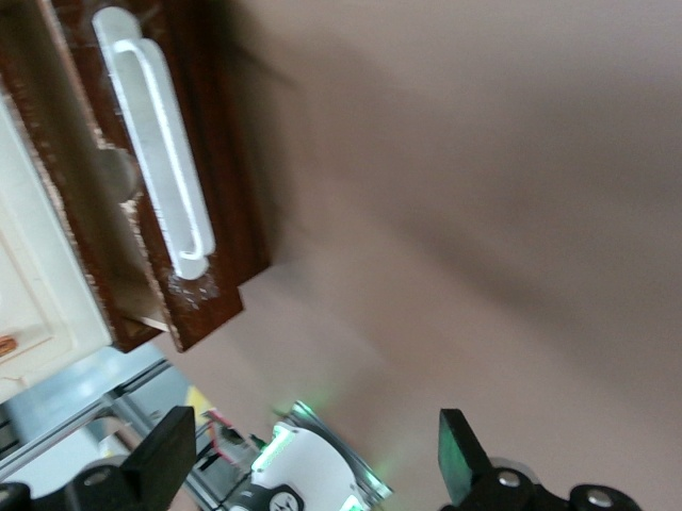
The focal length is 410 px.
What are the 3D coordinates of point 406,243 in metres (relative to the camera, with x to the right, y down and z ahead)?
(0.063, -0.018, 0.415)

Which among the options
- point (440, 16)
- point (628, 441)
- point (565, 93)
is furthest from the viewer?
point (628, 441)

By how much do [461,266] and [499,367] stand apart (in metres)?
0.116

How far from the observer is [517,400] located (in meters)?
0.422

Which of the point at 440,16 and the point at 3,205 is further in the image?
the point at 3,205

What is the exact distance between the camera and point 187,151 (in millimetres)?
349

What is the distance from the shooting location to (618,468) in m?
0.387

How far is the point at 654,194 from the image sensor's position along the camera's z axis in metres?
0.274

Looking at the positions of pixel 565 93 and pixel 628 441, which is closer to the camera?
pixel 565 93

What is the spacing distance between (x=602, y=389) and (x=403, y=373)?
0.702 feet

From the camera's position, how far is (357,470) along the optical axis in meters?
0.683

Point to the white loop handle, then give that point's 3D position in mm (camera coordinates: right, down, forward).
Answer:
(161, 161), at (-152, -83, 343)

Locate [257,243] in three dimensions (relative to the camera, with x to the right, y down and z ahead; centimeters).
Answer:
(-11.2, -2.3, 53.5)

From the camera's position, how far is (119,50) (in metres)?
0.316

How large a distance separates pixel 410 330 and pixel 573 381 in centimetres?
16.6

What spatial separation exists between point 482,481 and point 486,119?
0.278 meters

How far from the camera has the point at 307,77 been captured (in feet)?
1.308

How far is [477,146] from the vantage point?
1.083 feet
